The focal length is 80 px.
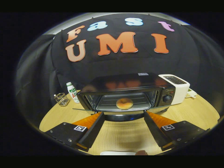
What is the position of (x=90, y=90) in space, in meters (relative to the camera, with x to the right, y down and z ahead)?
(-0.081, 0.028, 0.277)

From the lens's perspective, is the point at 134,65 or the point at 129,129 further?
the point at 134,65

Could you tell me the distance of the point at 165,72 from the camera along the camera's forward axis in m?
0.624

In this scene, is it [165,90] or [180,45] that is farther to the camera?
[180,45]

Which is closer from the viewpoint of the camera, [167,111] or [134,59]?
[167,111]

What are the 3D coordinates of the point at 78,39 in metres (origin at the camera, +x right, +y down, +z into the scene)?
(-0.389, -0.551, 0.625)

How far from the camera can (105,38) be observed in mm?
587

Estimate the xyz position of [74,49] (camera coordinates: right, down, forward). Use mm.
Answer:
(-425, -432, 687)

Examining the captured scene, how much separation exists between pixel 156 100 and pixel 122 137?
0.212m

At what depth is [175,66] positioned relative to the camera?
1.865ft

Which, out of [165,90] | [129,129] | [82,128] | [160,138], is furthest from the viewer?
[129,129]

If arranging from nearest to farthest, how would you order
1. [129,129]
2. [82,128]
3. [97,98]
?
[82,128], [129,129], [97,98]

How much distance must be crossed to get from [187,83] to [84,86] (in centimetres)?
94.8

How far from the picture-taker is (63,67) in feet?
2.653

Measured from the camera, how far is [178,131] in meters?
0.042

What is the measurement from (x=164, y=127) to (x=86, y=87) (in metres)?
0.320

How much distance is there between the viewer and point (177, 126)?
55mm

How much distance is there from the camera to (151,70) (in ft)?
2.147

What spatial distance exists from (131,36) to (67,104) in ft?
2.835

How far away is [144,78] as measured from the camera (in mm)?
327

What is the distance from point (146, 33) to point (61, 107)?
1.050 metres

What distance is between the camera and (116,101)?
369 millimetres

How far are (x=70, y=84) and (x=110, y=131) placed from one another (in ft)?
1.342
